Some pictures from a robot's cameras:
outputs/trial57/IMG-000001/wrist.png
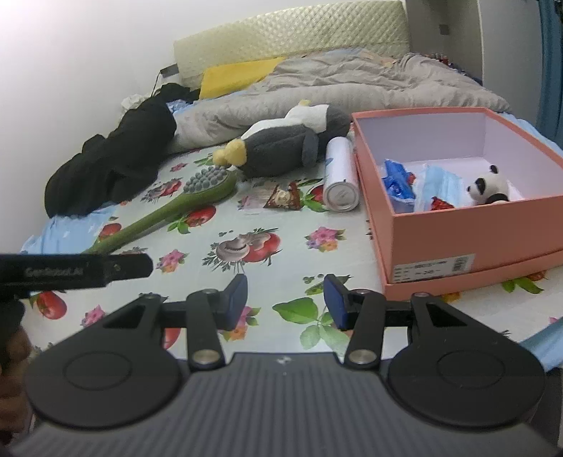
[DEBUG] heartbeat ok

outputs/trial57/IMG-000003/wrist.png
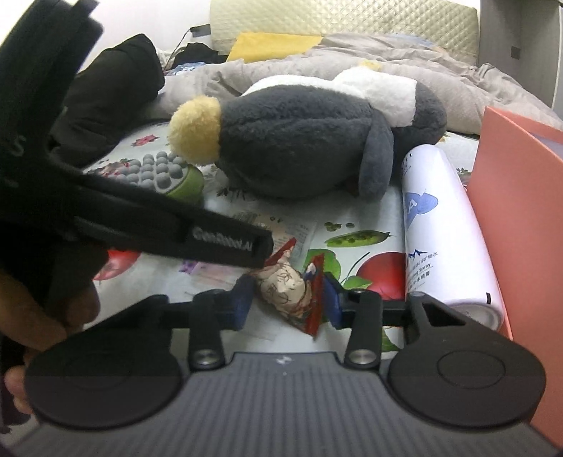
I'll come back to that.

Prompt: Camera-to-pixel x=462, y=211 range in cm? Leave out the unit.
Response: 14.9

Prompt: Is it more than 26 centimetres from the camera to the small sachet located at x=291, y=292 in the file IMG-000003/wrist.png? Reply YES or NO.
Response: NO

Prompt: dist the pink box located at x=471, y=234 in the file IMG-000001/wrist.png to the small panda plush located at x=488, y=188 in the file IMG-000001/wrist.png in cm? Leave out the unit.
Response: 13.9

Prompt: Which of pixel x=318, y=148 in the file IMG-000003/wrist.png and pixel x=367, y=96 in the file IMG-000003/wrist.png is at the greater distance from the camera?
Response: pixel x=367, y=96 in the file IMG-000003/wrist.png

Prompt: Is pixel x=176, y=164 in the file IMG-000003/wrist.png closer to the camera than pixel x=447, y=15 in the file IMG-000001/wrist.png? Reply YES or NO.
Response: YES

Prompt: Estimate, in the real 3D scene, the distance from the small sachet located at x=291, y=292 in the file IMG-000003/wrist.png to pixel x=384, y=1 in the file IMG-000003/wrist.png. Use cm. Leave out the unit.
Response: 179.4

